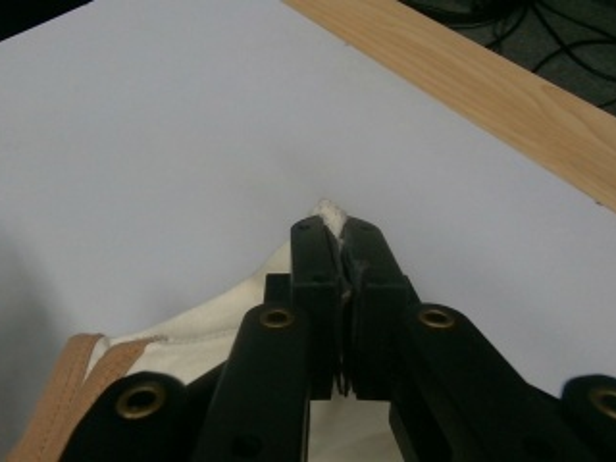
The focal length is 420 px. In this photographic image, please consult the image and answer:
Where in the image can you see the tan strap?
[64,395]

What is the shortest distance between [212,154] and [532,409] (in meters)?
0.234

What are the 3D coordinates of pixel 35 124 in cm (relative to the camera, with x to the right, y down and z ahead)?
(-18.8, -7.4, 27.8)

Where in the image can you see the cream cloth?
(326, 210)

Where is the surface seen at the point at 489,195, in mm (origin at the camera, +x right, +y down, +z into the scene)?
(102, -20, 239)

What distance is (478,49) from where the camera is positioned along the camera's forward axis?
13.51 inches

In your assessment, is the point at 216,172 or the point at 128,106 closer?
the point at 216,172

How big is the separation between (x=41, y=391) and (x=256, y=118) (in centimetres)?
19.4

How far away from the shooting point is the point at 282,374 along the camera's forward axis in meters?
0.060

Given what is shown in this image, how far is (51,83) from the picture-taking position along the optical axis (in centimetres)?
30.0

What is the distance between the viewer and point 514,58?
4.260 ft

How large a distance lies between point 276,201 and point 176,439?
0.624ft

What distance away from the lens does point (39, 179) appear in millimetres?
251

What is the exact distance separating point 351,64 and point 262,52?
0.221 feet

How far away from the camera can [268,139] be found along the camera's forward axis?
0.265 meters

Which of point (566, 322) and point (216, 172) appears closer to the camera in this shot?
point (566, 322)

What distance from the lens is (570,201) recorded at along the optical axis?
23.6cm

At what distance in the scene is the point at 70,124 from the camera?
27.7 cm

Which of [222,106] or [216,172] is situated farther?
[222,106]
